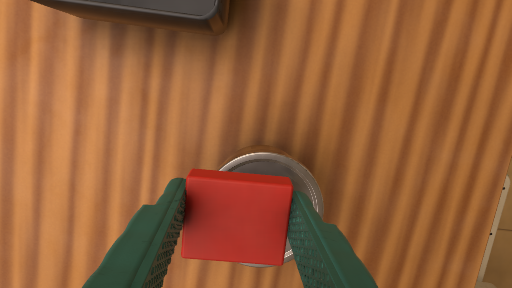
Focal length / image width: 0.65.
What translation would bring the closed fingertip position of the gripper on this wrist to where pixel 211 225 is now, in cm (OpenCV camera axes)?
(-1.4, 1.0, -1.6)

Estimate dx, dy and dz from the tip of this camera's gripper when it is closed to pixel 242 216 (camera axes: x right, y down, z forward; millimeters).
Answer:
(4, 5, -17)

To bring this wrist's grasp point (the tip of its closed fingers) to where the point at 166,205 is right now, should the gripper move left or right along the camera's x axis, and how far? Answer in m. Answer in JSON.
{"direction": "left", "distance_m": 0.030}

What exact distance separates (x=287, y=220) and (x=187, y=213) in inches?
2.22

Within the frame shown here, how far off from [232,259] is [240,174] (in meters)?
0.049

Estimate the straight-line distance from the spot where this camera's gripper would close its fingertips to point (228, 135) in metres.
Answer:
0.091

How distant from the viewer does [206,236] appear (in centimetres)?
19.0

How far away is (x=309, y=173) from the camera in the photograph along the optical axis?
234 mm

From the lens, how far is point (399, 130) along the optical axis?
0.287 m

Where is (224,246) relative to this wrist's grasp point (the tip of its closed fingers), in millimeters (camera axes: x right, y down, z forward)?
(-7, 23, -13)

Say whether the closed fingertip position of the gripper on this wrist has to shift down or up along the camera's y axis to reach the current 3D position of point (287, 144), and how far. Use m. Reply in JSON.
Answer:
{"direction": "up", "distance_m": 0.036}

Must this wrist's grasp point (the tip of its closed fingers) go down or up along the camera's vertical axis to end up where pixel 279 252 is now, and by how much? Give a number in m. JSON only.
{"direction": "down", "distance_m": 0.027}

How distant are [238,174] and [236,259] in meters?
0.049

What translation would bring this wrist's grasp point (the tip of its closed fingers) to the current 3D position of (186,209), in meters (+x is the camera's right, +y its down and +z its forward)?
(-0.028, 0.000, -0.018)

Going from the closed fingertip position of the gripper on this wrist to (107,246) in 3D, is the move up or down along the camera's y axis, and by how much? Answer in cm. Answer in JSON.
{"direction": "down", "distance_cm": 5.6}

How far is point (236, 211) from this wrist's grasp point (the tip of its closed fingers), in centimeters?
1.7

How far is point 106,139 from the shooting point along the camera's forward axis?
0.927 feet

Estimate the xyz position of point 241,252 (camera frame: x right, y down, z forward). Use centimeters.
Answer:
(-0.8, 6.2, 19.3)

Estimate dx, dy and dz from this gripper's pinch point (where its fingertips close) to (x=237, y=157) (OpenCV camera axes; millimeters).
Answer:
(-2, -27, 26)

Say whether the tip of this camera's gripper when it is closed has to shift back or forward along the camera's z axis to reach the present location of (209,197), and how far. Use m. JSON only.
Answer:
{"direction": "back", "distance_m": 0.019}
